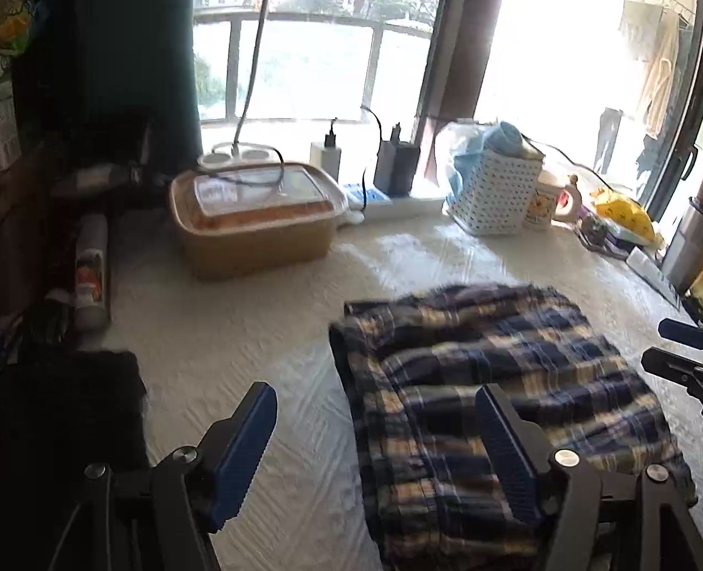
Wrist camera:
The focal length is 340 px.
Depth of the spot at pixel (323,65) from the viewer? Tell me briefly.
Approximately 152.3 centimeters.

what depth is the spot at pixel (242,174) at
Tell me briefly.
30.6 centimeters, roughly.

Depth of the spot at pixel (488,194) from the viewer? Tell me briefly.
Looks like 37.6 centimeters.

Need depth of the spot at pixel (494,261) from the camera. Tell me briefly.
About 37.3 centimeters.

